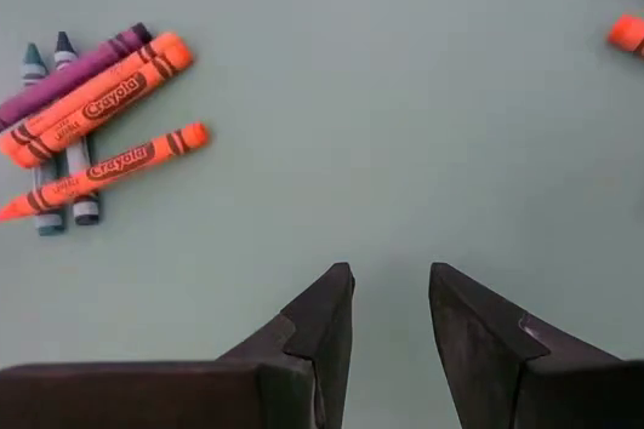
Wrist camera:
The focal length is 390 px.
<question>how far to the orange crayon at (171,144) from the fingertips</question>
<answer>My estimate: 4.0 inches.</answer>
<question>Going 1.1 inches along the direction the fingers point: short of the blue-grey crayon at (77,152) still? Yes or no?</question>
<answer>yes</answer>
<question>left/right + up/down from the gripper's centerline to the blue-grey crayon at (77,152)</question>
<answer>5.0 inches to the left and 0.9 inches up.</answer>
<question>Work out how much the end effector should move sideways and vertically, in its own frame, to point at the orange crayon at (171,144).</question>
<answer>Move the gripper 3.2 inches to the left and 1.1 inches up.</answer>
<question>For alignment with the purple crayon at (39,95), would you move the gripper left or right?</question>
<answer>Hmm, left.</answer>
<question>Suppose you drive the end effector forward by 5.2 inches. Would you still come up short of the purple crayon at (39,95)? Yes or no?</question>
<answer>no</answer>
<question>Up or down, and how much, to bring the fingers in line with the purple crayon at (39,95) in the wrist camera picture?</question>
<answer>Approximately 1.8 inches up.</answer>
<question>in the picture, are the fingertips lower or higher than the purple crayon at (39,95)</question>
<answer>In the picture, the fingertips appear lower than the purple crayon at (39,95).</answer>
